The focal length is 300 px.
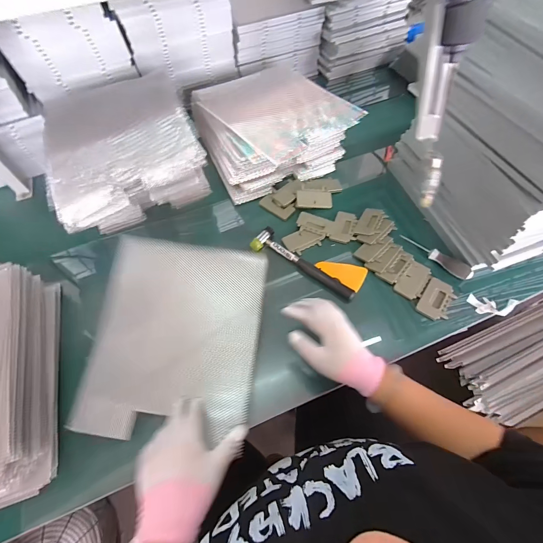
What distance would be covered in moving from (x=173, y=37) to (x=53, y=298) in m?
0.72

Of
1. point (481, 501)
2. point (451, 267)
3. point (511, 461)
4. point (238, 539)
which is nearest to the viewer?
point (481, 501)

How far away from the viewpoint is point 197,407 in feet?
1.44

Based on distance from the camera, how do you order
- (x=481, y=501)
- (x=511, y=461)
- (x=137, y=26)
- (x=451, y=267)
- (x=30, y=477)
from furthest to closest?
(x=137, y=26)
(x=451, y=267)
(x=30, y=477)
(x=511, y=461)
(x=481, y=501)

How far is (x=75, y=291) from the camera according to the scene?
1033mm

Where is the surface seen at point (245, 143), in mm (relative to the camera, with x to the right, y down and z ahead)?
(-55, -276, 640)

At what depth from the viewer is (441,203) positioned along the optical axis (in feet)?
2.04

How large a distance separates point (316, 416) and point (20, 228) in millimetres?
991

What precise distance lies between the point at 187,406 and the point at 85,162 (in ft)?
1.55

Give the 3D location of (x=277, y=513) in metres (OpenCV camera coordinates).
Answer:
(0.005, 0.222, 0.271)

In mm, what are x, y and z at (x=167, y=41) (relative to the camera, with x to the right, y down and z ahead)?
(-273, -606, 779)

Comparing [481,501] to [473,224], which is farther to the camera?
[473,224]

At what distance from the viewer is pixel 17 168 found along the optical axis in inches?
29.30

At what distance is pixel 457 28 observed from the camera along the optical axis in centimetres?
20.2

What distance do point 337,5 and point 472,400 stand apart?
1.09m

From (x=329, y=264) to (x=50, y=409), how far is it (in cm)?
56.3

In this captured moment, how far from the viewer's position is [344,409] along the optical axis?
0.69m

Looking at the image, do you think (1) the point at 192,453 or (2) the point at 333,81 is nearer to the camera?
(1) the point at 192,453

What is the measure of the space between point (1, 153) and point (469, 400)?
3.946 feet

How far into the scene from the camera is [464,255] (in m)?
0.60

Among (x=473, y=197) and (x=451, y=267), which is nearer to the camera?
(x=473, y=197)

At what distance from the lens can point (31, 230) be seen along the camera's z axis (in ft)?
2.97

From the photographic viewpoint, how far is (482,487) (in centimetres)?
23.2
